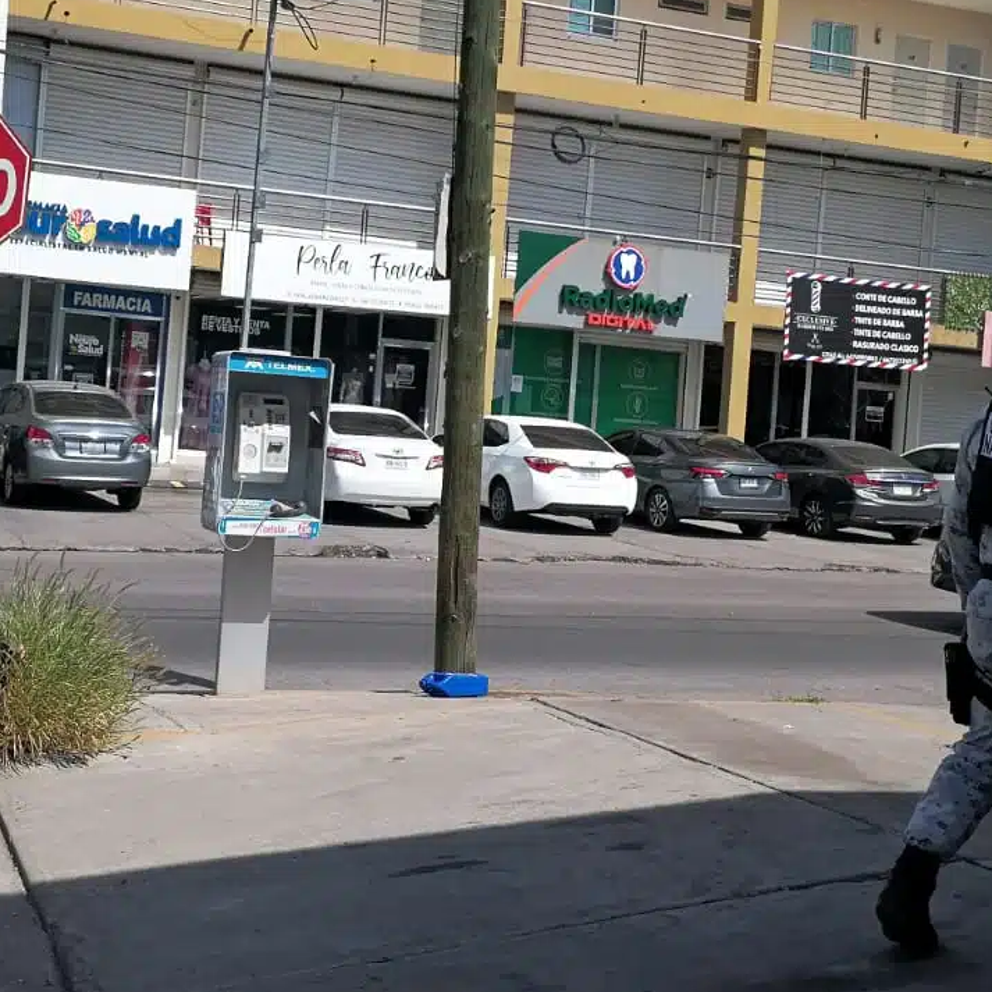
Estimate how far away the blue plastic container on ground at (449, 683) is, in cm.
921.9
